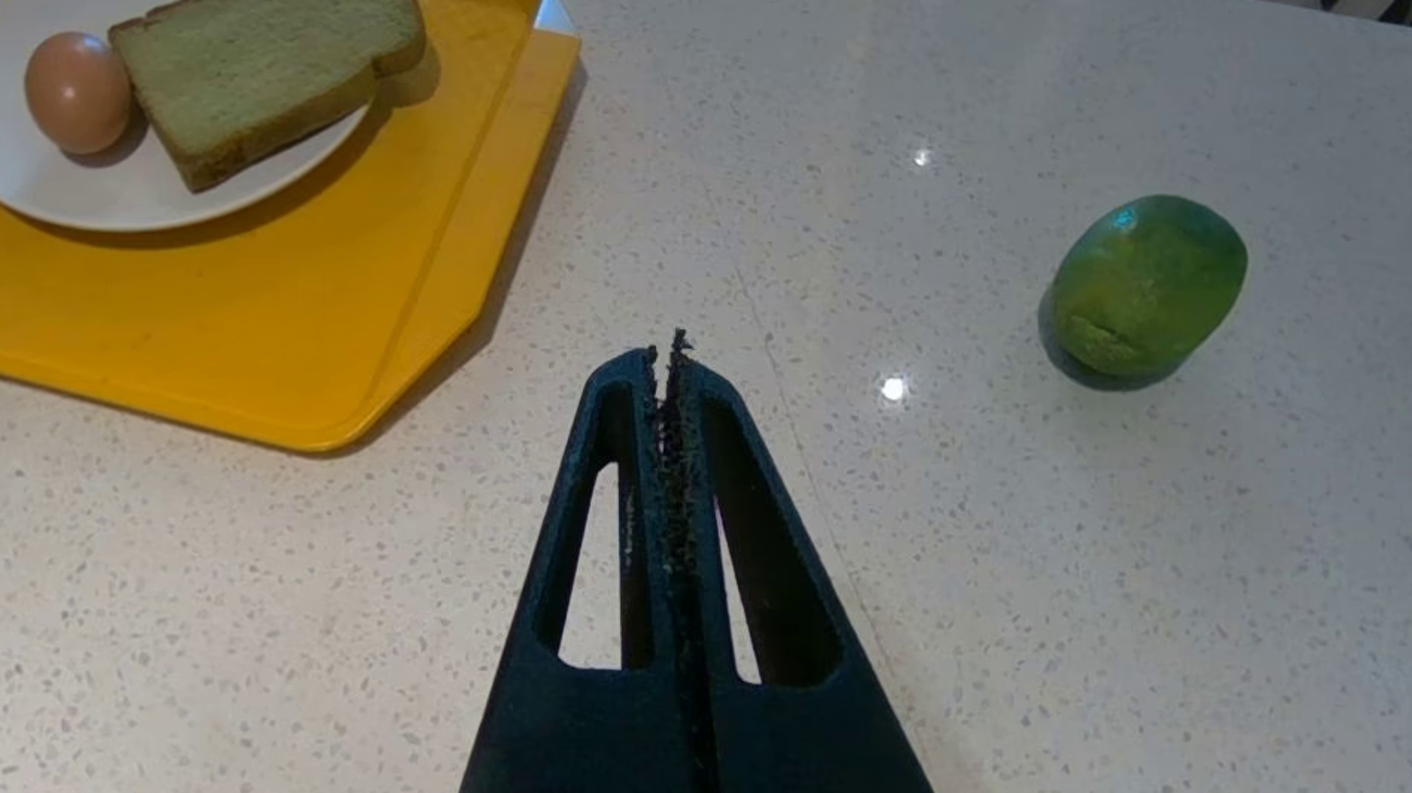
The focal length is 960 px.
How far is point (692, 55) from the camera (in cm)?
47.2
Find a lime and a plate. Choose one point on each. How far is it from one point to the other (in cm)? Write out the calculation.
Lime: at (1147, 285), depth ≈ 33.6 cm
Plate: at (114, 191), depth ≈ 40.3 cm
Gap in the image plane ≈ 40.3 cm
Depth gap = 40.3 - 33.6 = 6.7 cm
Total distance = √(gap in the image plane² + depth gap²) = √(40.3² + 6.7²) = 40.9 cm
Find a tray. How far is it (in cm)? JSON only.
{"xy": [252, 325], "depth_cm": 38.1}
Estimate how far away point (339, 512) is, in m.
0.337
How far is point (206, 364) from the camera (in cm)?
37.1
